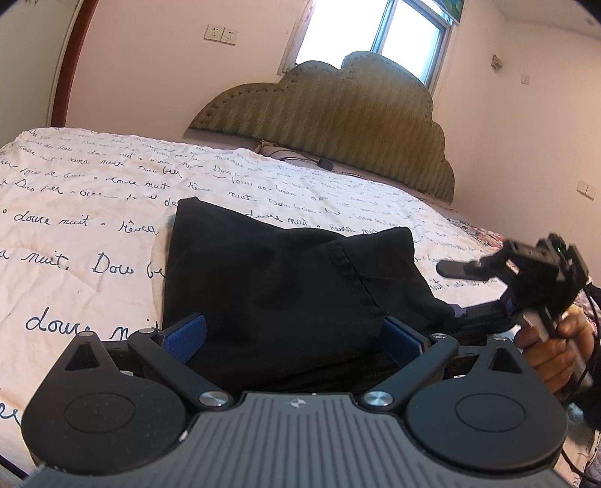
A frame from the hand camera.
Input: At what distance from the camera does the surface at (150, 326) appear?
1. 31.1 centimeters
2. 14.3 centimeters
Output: 2
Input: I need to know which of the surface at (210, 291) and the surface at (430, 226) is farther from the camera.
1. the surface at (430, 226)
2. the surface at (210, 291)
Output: 1
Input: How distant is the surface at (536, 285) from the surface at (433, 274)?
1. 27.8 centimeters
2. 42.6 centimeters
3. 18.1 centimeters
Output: 3
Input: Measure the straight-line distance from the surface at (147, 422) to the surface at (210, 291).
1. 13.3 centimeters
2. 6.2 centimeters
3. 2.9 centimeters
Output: 1
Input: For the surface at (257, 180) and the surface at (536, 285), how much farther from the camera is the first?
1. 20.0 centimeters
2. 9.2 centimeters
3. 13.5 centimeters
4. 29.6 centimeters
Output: 4
